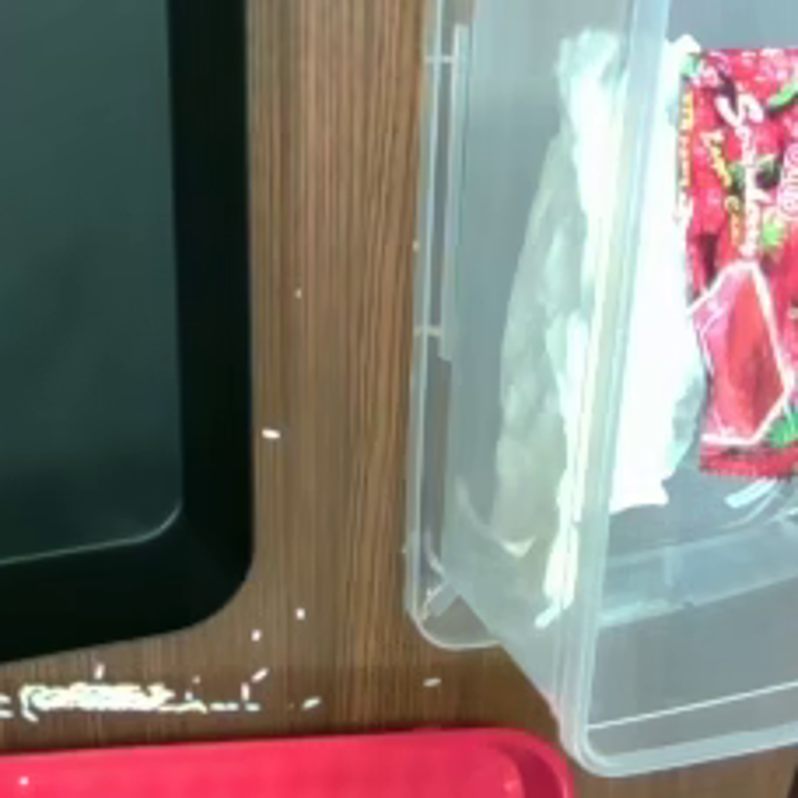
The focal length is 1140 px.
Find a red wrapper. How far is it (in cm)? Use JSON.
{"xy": [771, 96], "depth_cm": 33.5}
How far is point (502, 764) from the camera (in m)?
0.436
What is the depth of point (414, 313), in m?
0.366
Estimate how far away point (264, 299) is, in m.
0.348
